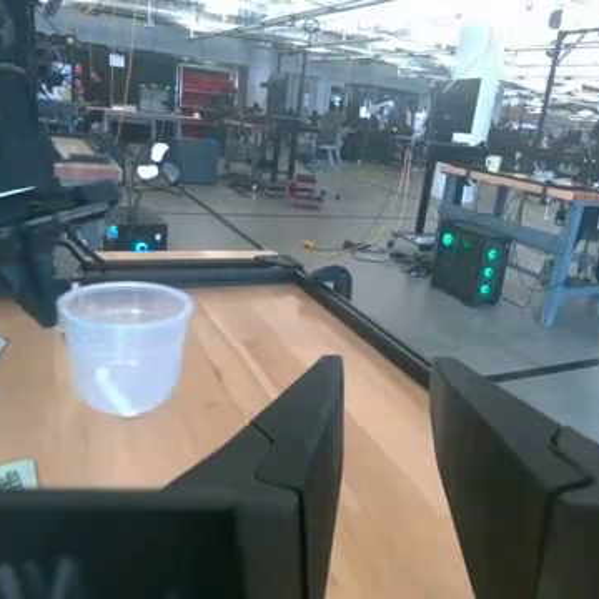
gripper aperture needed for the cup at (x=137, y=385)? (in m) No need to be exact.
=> roughly 0.09 meters
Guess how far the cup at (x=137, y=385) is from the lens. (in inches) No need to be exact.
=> roughly 17 inches
